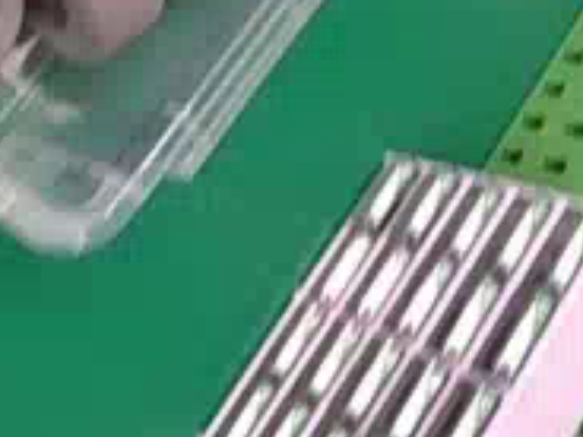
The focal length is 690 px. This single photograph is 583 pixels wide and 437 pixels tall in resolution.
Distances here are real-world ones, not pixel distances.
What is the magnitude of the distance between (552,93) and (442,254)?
0.351 meters

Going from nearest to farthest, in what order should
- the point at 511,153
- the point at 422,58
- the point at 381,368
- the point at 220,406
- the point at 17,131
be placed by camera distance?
1. the point at 17,131
2. the point at 381,368
3. the point at 220,406
4. the point at 422,58
5. the point at 511,153

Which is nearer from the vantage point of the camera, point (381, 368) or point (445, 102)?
point (381, 368)

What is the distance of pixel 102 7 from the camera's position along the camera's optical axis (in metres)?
0.329

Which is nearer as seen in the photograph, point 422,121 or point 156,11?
point 156,11

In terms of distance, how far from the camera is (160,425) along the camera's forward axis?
1.843 ft

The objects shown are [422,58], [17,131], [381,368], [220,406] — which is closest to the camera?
[17,131]

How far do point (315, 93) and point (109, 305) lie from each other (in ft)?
0.820

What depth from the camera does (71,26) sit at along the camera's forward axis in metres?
0.340

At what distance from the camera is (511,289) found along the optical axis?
1.769 ft

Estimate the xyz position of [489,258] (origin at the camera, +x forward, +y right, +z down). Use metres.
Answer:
(0.565, 0.155, 0.032)

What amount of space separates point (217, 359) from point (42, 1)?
0.345 metres

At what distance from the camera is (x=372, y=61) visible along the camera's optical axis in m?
0.634

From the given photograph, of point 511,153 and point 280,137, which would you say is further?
point 511,153

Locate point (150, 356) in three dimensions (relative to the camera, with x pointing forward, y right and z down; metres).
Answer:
(0.536, -0.114, 0.110)

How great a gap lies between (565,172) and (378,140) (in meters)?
0.225

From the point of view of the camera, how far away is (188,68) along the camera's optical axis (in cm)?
35.7

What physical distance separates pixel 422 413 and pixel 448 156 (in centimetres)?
33.2

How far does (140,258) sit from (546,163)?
480mm

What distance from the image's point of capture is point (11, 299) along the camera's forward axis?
0.435 m

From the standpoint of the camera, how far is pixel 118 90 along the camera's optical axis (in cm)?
37.8

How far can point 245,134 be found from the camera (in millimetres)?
550

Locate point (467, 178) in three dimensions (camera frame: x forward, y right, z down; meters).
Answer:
(0.619, 0.150, -0.034)
